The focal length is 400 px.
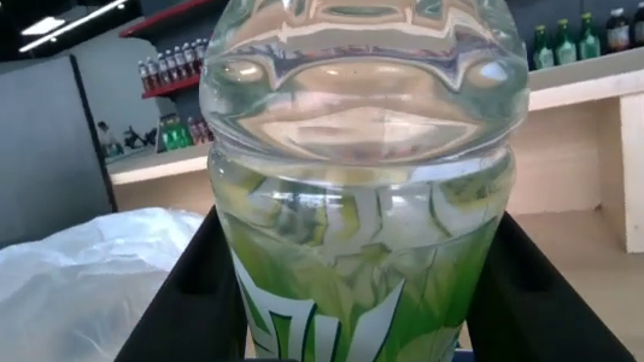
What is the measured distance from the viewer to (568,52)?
157.1cm

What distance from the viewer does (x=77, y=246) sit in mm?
472

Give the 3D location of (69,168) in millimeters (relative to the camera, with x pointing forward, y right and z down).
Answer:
(685, -438, -22)

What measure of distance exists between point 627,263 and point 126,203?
0.815m

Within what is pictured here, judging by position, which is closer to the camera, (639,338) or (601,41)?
(639,338)

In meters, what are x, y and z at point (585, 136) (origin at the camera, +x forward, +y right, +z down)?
(0.468, 0.313, -0.052)

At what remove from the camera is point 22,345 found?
1.494 ft

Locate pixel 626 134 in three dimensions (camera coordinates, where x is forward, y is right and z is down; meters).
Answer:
(0.365, 0.282, -0.043)

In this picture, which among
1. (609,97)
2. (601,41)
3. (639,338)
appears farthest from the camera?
(601,41)

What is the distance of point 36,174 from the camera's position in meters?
0.705

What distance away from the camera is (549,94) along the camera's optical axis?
15.02 inches

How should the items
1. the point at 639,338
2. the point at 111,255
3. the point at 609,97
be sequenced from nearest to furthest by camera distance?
the point at 639,338 → the point at 609,97 → the point at 111,255

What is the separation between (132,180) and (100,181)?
53mm

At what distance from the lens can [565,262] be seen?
0.415 m

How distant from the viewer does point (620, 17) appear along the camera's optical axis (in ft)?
4.966

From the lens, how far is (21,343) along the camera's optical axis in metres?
0.455

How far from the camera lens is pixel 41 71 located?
645mm

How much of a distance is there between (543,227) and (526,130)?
0.400 ft

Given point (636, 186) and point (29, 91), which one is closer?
point (636, 186)

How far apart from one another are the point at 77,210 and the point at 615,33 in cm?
182.4

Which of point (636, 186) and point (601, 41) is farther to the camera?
point (601, 41)

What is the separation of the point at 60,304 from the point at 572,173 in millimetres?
658

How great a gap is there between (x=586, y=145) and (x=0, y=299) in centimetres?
69.6
